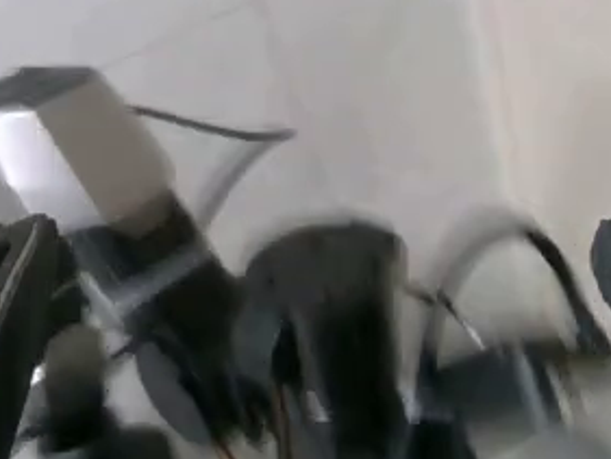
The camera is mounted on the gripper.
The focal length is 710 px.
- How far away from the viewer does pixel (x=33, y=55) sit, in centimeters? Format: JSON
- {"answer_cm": 63.5}
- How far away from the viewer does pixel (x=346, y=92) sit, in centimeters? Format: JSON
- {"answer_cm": 73.1}
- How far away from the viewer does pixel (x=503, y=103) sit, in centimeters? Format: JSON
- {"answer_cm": 73.9}
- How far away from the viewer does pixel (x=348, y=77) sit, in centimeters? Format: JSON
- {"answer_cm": 72.4}
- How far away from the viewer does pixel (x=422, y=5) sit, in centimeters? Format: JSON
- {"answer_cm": 71.0}
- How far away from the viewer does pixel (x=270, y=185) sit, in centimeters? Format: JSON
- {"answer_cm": 76.2}
